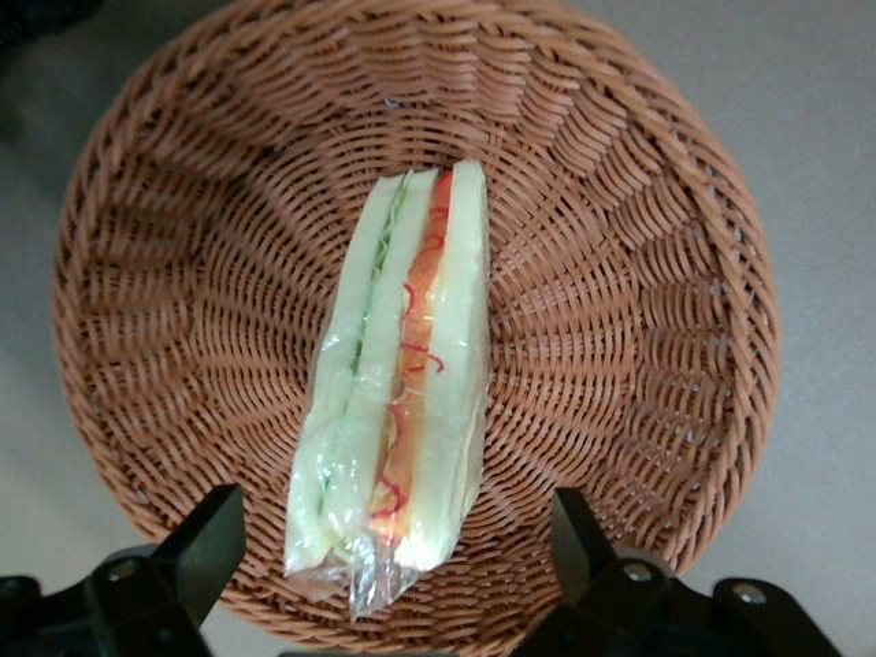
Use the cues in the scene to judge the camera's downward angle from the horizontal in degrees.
74
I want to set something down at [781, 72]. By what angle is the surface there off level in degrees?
0
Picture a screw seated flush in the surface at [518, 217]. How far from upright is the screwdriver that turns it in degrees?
5
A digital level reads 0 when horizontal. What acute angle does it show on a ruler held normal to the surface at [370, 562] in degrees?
77
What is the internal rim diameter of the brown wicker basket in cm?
27.5
